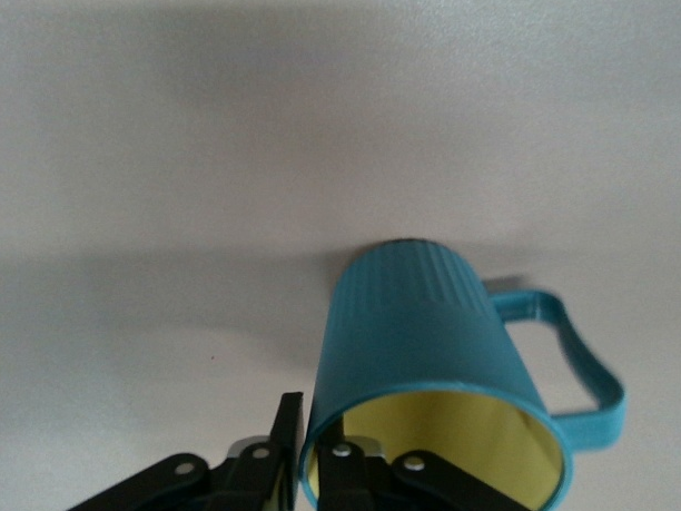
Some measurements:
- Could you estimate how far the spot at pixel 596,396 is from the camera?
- 17.8cm
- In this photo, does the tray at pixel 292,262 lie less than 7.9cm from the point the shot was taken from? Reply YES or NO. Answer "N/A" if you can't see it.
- N/A
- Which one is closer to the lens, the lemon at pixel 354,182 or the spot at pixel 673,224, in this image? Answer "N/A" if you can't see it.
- N/A
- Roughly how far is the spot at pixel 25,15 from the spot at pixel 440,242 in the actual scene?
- 18.8cm
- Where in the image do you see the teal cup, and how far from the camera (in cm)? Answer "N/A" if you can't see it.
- 426,335, 13.9cm
